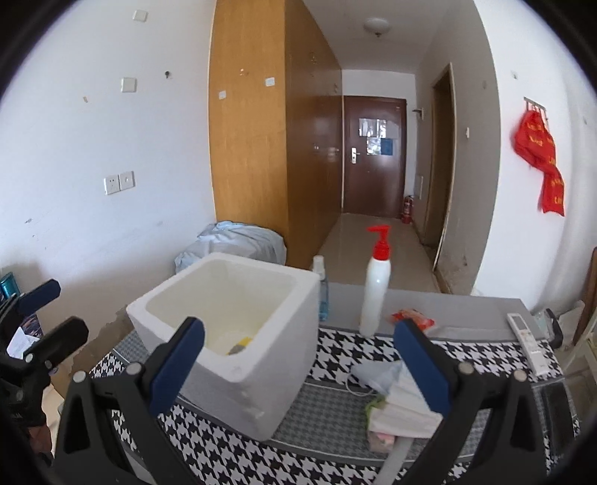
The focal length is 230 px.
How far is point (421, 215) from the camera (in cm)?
275.0
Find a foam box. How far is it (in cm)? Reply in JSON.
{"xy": [239, 336], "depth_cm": 36.1}
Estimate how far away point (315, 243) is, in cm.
227.5
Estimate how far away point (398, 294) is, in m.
0.496
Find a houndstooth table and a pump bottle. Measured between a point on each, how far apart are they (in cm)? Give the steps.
Houndstooth table: at (336, 358), depth ≈ 34.5 cm
Pump bottle: at (377, 287), depth ≈ 34.1 cm
Offset across the image ≈ 13.4 cm
Depth offset = 34.5 − 34.1 = 0.4 cm
Total distance = √(offset across the image² + depth offset²) = √(13.4² + 0.4²) = 13.4 cm
